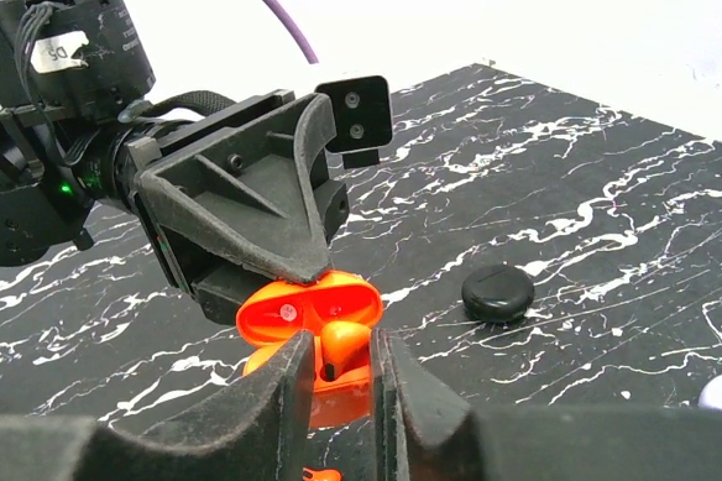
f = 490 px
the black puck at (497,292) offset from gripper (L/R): 0.098 m to the right
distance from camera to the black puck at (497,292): 0.329 m
